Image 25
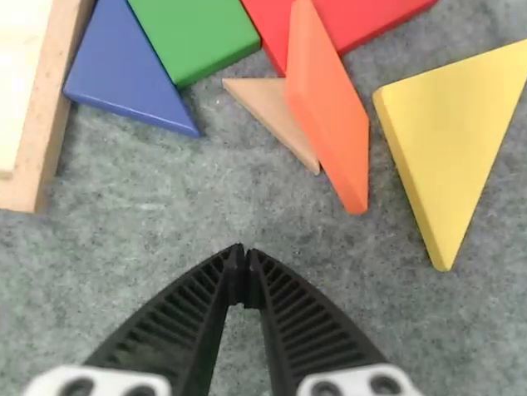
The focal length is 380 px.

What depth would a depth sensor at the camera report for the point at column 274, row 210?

Estimated at 13.6 centimeters.

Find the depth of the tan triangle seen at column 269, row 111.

Estimated at 12.9 centimeters.

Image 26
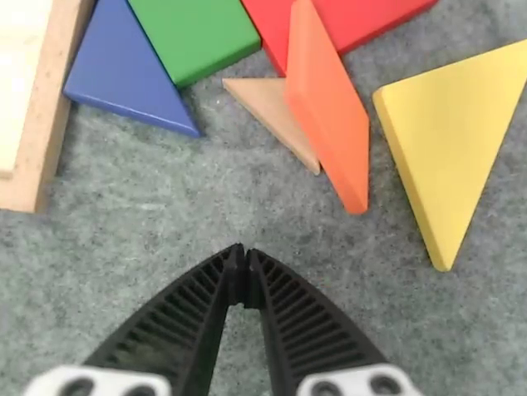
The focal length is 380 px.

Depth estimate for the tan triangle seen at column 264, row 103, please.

Depth: 13.0 centimeters.

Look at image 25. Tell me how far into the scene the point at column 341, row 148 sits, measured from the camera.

The depth is 11.5 centimeters.

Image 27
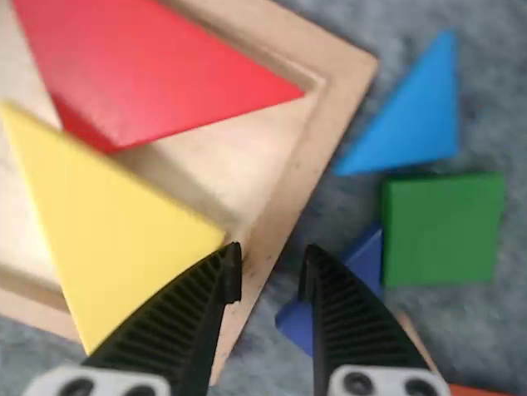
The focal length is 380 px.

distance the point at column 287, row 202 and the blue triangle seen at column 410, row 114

It's about 4.3 centimeters.

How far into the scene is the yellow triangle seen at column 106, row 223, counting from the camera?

The camera is 11.2 centimeters from the yellow triangle seen at column 106, row 223.

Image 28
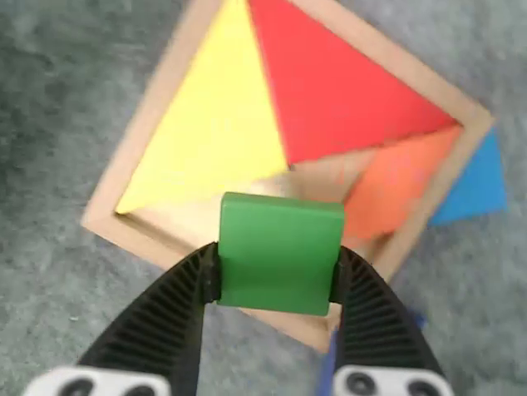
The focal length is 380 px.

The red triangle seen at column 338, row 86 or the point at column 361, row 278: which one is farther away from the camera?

It's the red triangle seen at column 338, row 86.

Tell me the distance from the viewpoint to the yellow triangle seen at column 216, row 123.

That's 14.5 centimeters.

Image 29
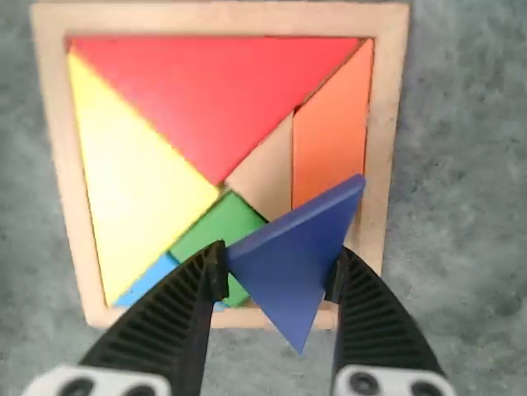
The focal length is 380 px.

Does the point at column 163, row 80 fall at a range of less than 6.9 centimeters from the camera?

no

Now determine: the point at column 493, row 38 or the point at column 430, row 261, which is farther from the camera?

The point at column 430, row 261 is the more distant one.

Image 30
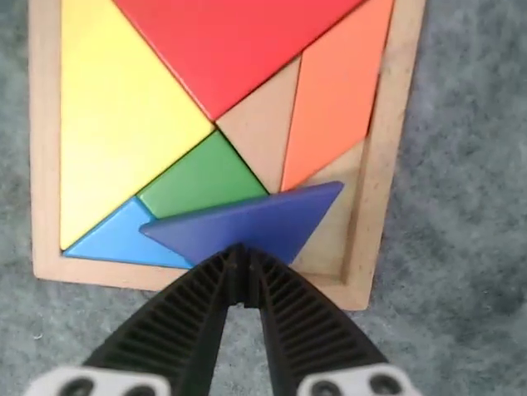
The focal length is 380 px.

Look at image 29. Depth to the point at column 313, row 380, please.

About 17.9 centimeters.

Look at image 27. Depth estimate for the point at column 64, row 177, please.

Estimated at 10.6 centimeters.

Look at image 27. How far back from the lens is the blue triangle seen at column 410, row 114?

It's roughly 10.7 centimeters from the lens.

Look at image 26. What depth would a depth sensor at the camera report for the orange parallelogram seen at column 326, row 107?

11.0 centimeters or so.

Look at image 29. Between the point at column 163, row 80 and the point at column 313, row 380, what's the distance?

I'd say 14.7 centimeters.

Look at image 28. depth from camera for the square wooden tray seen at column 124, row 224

Its depth is about 14.9 centimeters.

